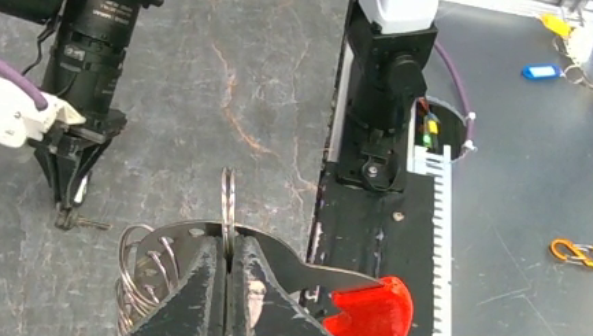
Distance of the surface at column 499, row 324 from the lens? 52.9 centimetres
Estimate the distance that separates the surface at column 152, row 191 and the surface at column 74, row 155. 12.8 centimetres
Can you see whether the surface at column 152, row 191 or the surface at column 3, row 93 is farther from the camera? the surface at column 152, row 191
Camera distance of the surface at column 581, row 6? 85.1 centimetres
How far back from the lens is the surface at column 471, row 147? 66.0 centimetres
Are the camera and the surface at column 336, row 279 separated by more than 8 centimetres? yes
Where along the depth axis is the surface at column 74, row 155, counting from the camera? 44.4 centimetres
